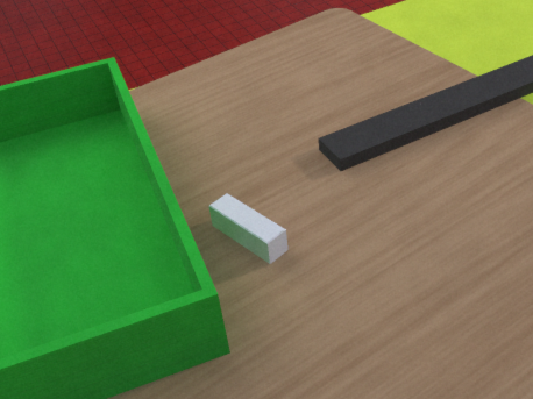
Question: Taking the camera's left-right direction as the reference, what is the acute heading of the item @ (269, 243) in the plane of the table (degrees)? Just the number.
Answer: 45

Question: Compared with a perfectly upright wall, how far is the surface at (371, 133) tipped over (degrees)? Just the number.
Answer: 90

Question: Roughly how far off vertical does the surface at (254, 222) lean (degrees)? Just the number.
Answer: 90

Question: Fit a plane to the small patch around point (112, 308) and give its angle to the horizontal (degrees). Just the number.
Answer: 0

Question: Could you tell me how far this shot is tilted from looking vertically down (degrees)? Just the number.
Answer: 49

